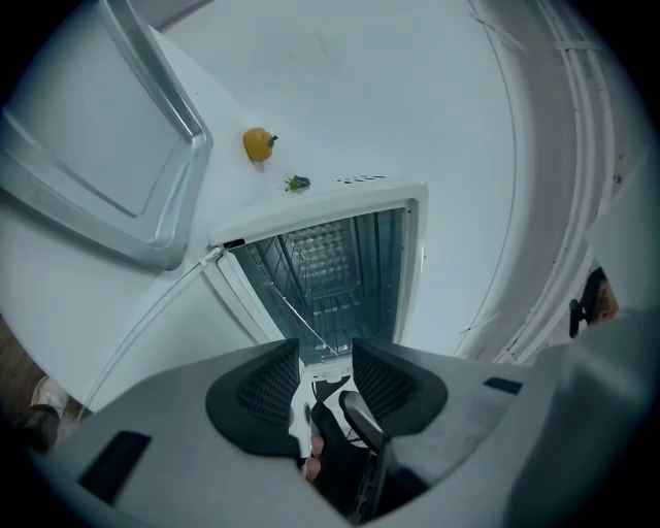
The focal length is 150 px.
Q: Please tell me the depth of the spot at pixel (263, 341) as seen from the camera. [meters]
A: I'd estimate 0.208m.
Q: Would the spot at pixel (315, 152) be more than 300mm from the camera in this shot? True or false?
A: True
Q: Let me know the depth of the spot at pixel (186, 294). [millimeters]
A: The depth is 118mm.
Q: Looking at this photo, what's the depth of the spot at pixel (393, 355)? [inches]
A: Somewhere near 3.0in.
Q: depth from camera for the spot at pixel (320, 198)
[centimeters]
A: Close to 14.2cm.
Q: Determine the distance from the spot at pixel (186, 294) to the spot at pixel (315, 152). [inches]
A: 21.0in
